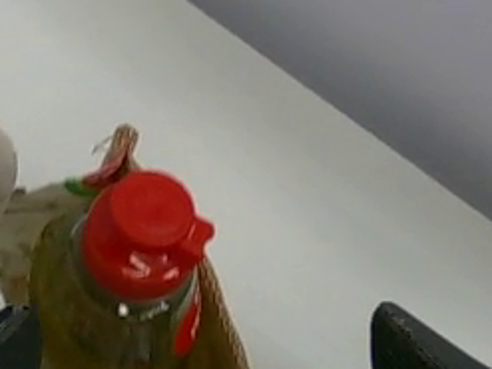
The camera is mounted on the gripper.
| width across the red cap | 3.1 centimeters. |
